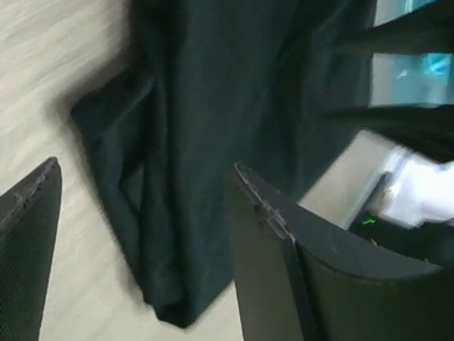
[request] For alignment with the black cloth located at (234,77), would you move the gripper left or right?
[reply] right
[request] how far in front of the tool tip is the black cloth located at (234,77), along the approach
[centimeters] Roughly is fine.
[reply] approx. 12 centimeters
